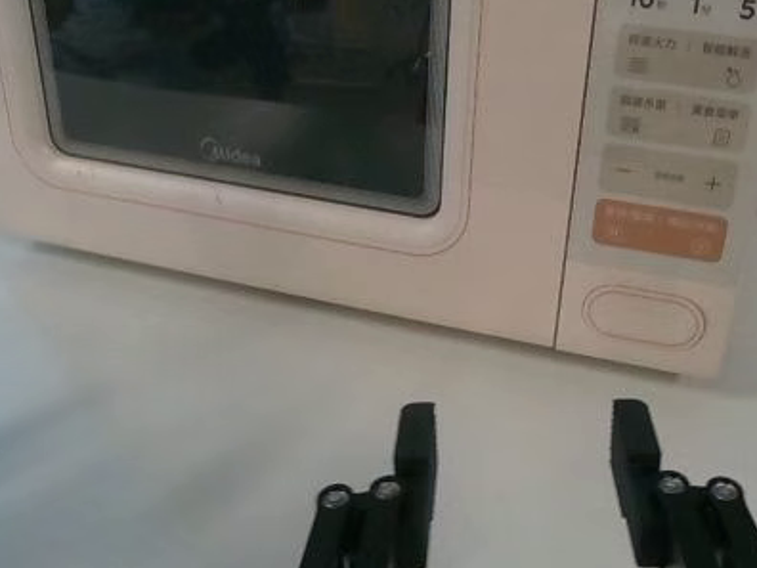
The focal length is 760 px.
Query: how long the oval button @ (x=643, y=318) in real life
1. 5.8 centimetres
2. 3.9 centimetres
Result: 1.
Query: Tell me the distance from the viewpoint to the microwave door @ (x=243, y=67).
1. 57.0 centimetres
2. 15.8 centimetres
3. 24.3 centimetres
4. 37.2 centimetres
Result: 4.
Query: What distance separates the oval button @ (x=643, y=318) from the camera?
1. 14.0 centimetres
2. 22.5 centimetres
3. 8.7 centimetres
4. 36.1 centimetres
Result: 4.
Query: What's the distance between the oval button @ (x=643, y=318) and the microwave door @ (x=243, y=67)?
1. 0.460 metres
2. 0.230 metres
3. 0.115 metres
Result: 2.
